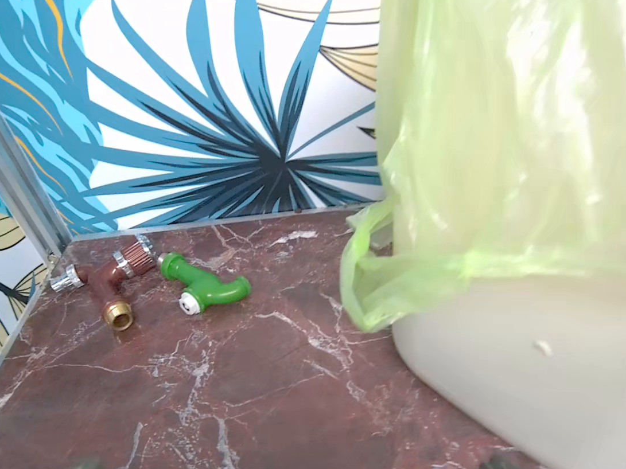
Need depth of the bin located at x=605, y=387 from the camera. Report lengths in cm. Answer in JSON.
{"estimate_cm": 18.6}

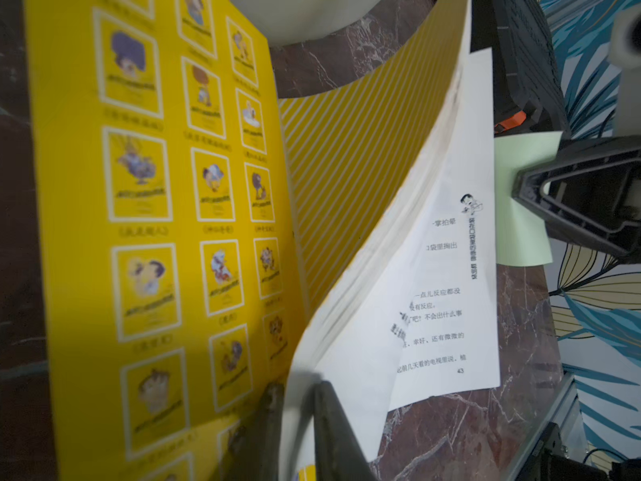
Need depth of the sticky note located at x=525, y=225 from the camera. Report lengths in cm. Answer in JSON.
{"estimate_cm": 18.1}

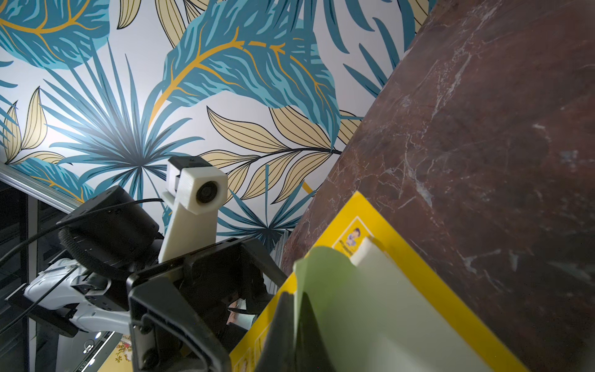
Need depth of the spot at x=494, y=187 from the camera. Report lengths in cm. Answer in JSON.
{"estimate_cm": 13.5}

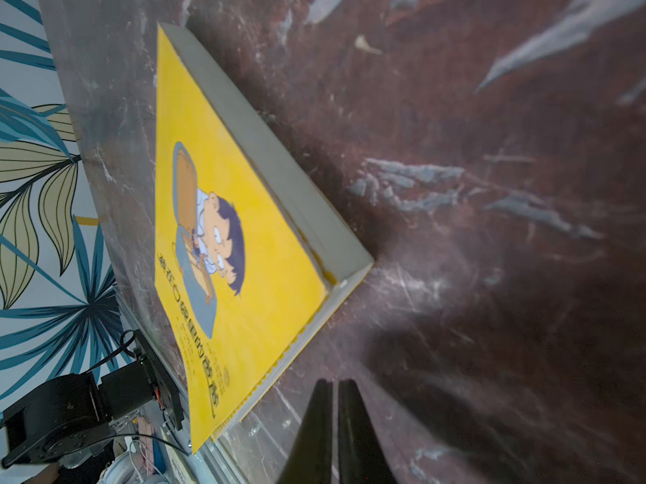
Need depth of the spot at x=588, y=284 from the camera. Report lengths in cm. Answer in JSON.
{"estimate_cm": 5.2}

